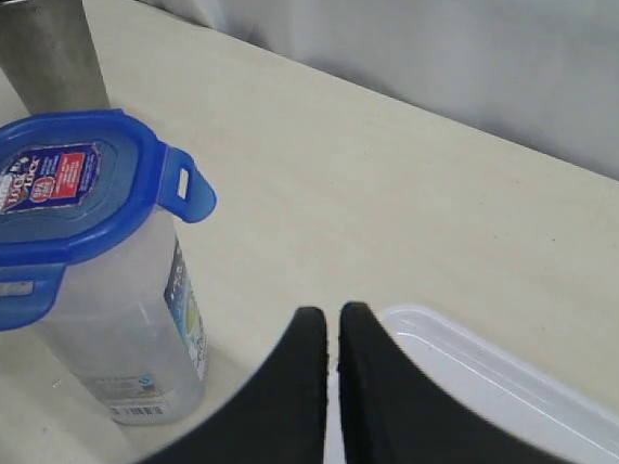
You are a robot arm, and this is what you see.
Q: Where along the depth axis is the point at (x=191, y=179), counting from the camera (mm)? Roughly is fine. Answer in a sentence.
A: The point at (x=191, y=179) sits about 236 mm away.
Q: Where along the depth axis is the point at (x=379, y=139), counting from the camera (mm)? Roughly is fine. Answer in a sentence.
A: The point at (x=379, y=139) sits about 528 mm away.
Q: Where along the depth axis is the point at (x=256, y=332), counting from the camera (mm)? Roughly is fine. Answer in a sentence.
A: The point at (x=256, y=332) sits about 380 mm away.
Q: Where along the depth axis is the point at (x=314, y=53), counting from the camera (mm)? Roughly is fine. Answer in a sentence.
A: The point at (x=314, y=53) sits about 595 mm away.
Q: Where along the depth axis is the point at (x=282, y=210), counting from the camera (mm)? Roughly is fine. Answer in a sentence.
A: The point at (x=282, y=210) sits about 460 mm away.
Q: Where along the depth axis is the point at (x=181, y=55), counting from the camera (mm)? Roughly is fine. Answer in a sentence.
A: The point at (x=181, y=55) sits about 626 mm away.
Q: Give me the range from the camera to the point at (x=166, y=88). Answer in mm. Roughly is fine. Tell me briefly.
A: 583 mm or so.
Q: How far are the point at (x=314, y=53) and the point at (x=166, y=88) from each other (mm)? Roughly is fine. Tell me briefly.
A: About 168 mm apart.
